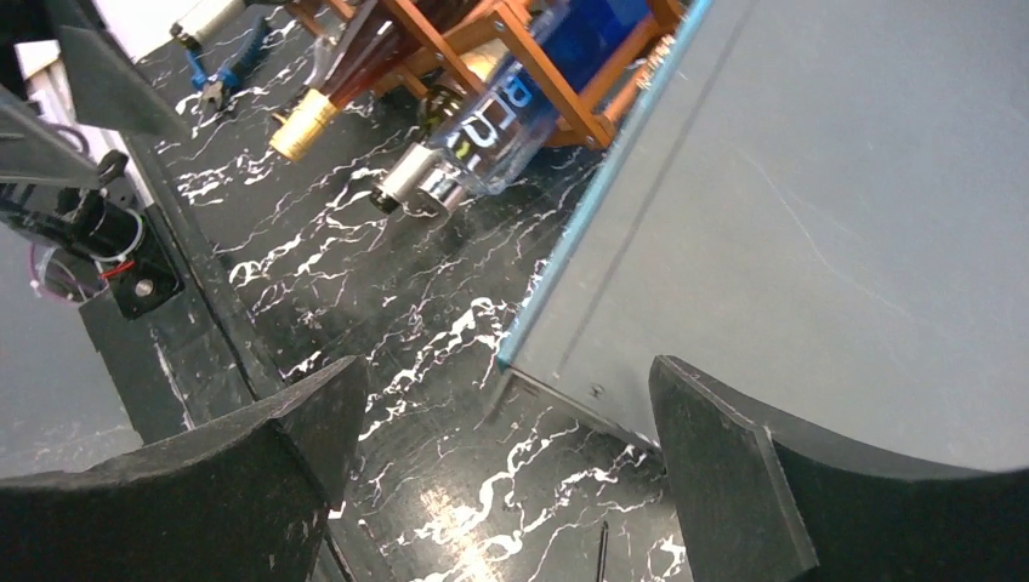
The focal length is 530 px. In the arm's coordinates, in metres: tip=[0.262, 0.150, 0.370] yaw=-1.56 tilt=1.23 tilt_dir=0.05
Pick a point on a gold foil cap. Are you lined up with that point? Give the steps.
Gold foil cap: pixel (290, 142)
Where the gripper would land, going straight down: (517, 382)
Offset right in the picture ≈ -0.211 m
Offset up in the picture ≈ 0.250 m
Picture right, in the arm's axes = (cos(yaw), sin(yaw)) = (cos(-1.56), sin(-1.56)) = (0.011, -1.000)
Picture up, in the arm's axes = (-sin(yaw), cos(yaw)) = (1.000, 0.011)
Move = offset right · picture right + offset up · picture up = -0.211 · (0.011, -1.000) + 0.250 · (1.000, 0.011) = (0.248, 0.214) m
Goal = tip + move = (0.262, 0.150) + (0.248, 0.214) = (0.510, 0.364) m
Distance to move = √(0.248² + 0.214²) = 0.328 m
Lined up (within 0.02 m)? 0.328 ≥ 0.02, so no
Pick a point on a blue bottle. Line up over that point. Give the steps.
Blue bottle: pixel (487, 142)
Where the gripper would land, going straight down: (517, 382)
Offset right in the picture ≈ -0.039 m
Offset up in the picture ≈ 0.236 m
Picture right, in the arm's axes = (cos(yaw), sin(yaw)) = (cos(-1.56), sin(-1.56)) = (0.011, -1.000)
Picture up, in the arm's axes = (-sin(yaw), cos(yaw)) = (1.000, 0.011)
Move = offset right · picture right + offset up · picture up = -0.039 · (0.011, -1.000) + 0.236 · (1.000, 0.011) = (0.236, 0.042) m
Goal = tip + move = (0.262, 0.150) + (0.236, 0.042) = (0.498, 0.192) m
Distance to move = √(0.236² + 0.042²) = 0.240 m
Lined up before the move (within 0.02 m)? 0.240 ≥ 0.02, so no
